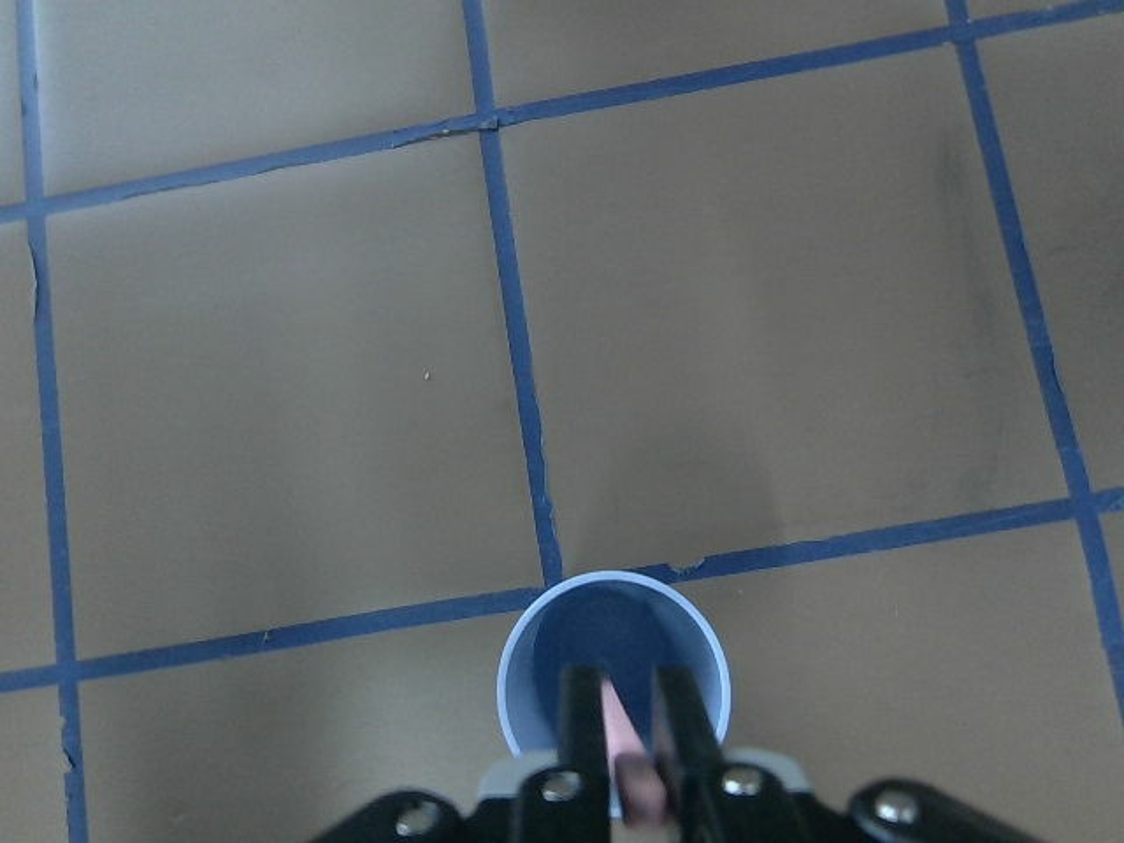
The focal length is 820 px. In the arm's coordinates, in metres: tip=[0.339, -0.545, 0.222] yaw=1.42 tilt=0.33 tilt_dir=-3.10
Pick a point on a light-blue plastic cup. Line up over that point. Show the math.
Light-blue plastic cup: pixel (619, 622)
Where the gripper would land: (628, 651)
Offset right in the image ≈ -0.004 m
Offset up in the image ≈ 0.012 m
Image right, in the arm's axes = (cos(yaw), sin(yaw)) = (cos(1.42), sin(1.42)) = (0.150, 0.989)
Image up, in the arm's axes = (-sin(yaw), cos(yaw)) = (-0.989, 0.150)
Move = offset right × image right + offset up × image up = -0.004 × (0.150, 0.989) + 0.012 × (-0.989, 0.150) = (-0.012, -0.002) m
Goal = tip + move = (0.339, -0.545) + (-0.012, -0.002) = (0.327, -0.547) m
Distance to move = √((-0.012)² + (-0.002)²) = 0.012 m
Already lined up (within 0.02 m)? 0.012 < 0.02, so yes
